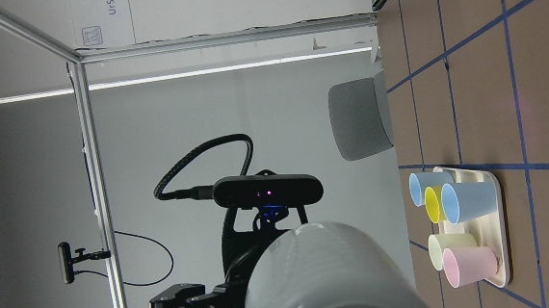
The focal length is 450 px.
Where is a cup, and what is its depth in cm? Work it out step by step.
Location: (467, 266)
Endpoints: (443, 267), (497, 267)
Apparent size = 497 - 443 = 54 px
Actual size ~ 10.0 cm
Distance = focal length * actual size / apparent size = 450 * 10.0 / 54 = 83.3 cm
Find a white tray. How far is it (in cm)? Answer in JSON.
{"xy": [488, 230], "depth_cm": 86.3}
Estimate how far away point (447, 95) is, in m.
0.960
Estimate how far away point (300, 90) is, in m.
2.532
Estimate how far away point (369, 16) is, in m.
1.380
